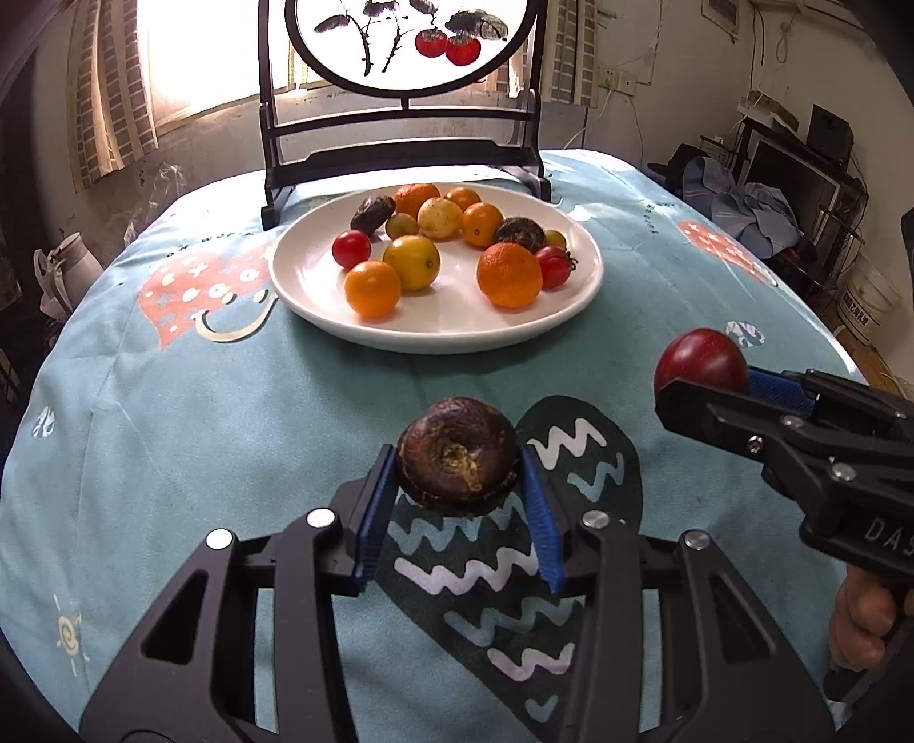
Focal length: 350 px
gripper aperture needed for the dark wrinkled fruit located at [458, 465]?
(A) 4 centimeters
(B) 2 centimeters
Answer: (A)
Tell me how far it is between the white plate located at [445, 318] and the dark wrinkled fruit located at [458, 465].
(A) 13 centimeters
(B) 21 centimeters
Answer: (A)
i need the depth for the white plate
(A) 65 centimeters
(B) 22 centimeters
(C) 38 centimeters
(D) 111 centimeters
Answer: (B)
